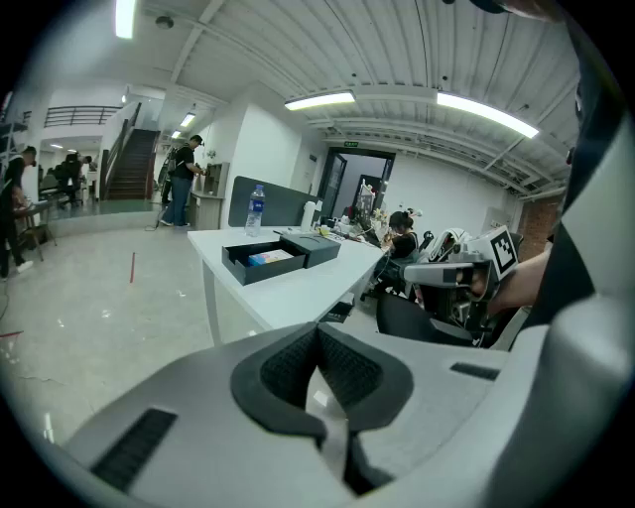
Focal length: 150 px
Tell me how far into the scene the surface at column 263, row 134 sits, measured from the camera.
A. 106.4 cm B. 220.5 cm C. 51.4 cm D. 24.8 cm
B.
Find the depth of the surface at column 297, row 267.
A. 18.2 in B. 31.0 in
A.
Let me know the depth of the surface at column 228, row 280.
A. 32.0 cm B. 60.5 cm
A.
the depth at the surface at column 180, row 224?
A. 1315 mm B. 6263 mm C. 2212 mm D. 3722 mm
C.
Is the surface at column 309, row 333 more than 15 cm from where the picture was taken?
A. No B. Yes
A.
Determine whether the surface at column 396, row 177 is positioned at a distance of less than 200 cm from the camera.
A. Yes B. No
B.
